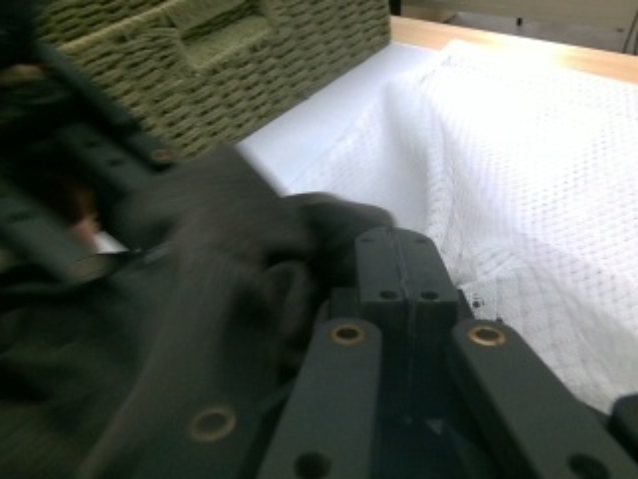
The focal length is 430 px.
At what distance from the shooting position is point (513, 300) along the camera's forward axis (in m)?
0.219

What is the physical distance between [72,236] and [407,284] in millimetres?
82

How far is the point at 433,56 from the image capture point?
16.85 inches

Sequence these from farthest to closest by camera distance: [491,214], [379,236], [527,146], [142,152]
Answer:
[527,146], [491,214], [142,152], [379,236]

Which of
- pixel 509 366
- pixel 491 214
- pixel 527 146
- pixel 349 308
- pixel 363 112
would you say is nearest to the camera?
pixel 509 366

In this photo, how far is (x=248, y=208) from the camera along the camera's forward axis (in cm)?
12.1

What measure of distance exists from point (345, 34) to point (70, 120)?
0.343 metres

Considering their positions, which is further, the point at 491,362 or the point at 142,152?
the point at 142,152

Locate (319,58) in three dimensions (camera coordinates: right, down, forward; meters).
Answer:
(0.002, -0.174, 0.419)

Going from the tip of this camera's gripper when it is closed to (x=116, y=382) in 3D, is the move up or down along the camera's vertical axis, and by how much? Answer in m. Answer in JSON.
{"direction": "down", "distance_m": 0.023}

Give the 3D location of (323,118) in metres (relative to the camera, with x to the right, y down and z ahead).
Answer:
(0.005, -0.109, 0.394)

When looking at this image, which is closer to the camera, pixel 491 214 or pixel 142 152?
pixel 142 152

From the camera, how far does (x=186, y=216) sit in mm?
109

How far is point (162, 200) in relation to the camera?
0.369 feet

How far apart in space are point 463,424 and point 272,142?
345mm

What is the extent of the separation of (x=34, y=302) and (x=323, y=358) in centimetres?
9.8

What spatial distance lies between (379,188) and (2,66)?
0.221 meters

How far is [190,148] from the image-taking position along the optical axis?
0.371 metres

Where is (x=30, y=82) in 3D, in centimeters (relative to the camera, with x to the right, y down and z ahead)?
(-8.7, -4.8, 13.8)

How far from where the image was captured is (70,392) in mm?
94

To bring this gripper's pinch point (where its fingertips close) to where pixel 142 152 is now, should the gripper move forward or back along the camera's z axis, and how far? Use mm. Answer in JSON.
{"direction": "forward", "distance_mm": 33}

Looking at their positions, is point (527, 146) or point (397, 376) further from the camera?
point (527, 146)

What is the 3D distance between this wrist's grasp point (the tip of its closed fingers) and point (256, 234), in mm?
35

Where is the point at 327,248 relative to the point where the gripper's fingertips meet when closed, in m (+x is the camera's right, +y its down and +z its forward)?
(-0.015, -0.004, 0.017)

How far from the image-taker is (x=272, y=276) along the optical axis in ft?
0.362

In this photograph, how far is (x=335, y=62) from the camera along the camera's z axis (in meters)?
0.433

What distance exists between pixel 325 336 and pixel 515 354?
0.029 metres
